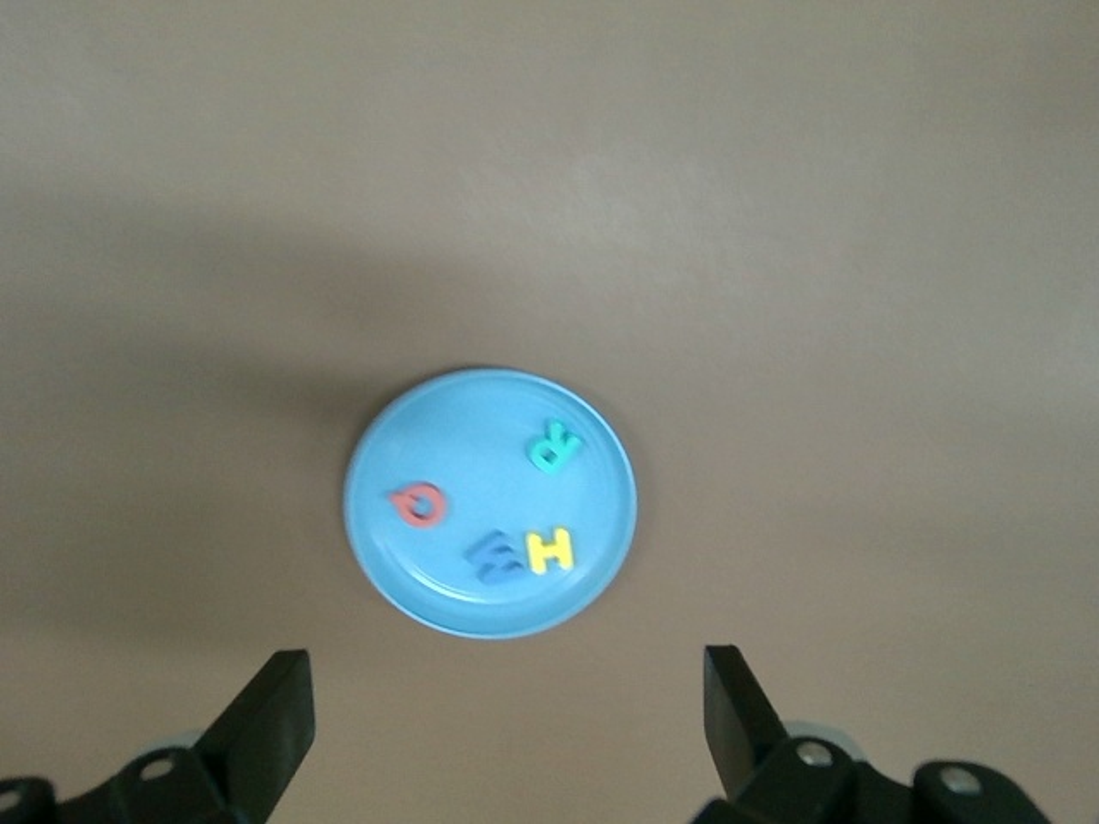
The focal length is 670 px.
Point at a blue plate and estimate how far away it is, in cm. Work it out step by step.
Pixel: (490, 493)
Edge pixels: (346, 503), (636, 503)
Apparent size = 636 - 346 = 290 px
Real size ≈ 19.7 cm
Depth = focal length · real size / apparent size = 670 · 19.7 / 290 = 45.5 cm
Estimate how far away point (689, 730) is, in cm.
54.6
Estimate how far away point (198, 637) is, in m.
0.484
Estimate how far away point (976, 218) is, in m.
0.460
